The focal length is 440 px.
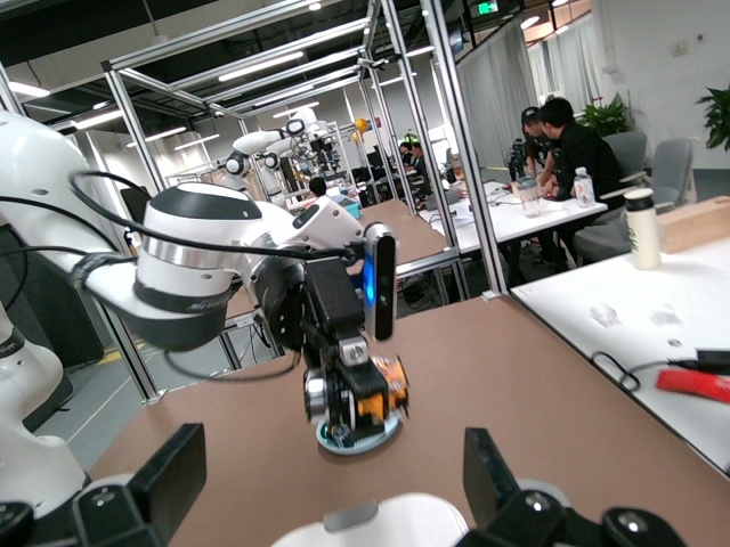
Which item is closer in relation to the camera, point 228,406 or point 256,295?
point 256,295

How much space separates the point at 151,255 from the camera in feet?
1.401

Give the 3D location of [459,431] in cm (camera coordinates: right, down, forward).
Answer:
(17.2, 29.5, 83.0)

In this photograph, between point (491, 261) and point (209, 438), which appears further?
point (491, 261)

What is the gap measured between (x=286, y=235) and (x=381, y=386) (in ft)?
0.610

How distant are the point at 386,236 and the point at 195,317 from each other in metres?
0.218

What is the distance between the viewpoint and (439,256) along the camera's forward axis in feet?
6.769

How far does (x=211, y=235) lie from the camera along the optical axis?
16.55 inches

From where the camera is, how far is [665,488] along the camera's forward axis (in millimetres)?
595

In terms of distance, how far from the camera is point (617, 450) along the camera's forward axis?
67.9cm

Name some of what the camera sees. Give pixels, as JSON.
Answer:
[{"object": "blue plate", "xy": [361, 445]}, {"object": "switch", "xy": [378, 399]}]

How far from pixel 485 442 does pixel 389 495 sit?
2.207 ft

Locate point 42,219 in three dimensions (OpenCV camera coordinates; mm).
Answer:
(-336, -58, 452)

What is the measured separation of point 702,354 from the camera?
80.1cm

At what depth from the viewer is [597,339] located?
0.991 m

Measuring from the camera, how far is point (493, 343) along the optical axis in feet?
3.651

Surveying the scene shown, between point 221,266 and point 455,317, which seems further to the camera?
point 455,317

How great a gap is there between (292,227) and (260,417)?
0.773 metres
